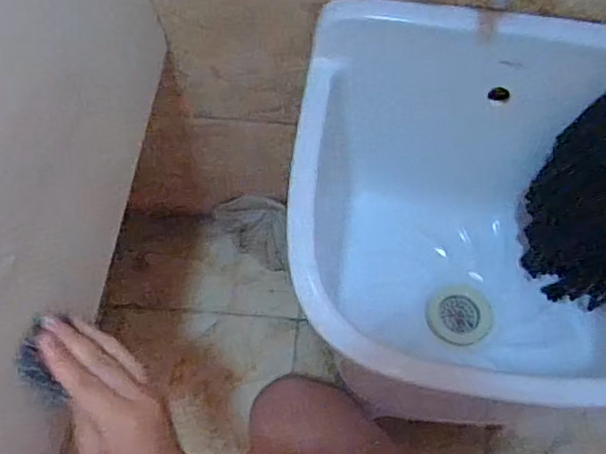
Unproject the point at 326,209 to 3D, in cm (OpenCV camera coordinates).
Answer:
(2.7, -2.0, 67.9)

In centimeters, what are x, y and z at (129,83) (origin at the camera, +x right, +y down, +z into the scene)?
(-15.9, -13.3, 58.2)

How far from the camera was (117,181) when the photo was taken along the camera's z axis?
0.566 metres

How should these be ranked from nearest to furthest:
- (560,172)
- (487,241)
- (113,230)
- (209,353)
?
(113,230) < (560,172) < (487,241) < (209,353)

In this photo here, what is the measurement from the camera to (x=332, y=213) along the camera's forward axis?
0.685 metres

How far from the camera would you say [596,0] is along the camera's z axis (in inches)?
21.11

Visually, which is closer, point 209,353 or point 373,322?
point 373,322

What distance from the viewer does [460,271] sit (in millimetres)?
724

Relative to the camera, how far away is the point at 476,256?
724mm

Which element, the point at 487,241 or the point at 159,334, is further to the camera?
the point at 159,334

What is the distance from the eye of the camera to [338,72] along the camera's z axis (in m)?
0.598

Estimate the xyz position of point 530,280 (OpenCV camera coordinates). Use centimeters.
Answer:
(28.4, 6.6, 70.4)

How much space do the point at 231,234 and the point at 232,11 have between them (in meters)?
0.402

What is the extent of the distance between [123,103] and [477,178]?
0.397 meters

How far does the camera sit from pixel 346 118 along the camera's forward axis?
0.642 meters

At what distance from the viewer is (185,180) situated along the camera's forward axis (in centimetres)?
95.7

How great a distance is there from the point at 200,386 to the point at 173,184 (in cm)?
31.4

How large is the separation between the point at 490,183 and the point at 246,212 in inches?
16.25

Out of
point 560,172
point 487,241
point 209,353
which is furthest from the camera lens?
point 209,353

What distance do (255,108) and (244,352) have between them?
1.239 ft

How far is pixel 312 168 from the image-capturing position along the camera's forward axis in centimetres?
53.7

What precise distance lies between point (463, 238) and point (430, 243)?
44mm
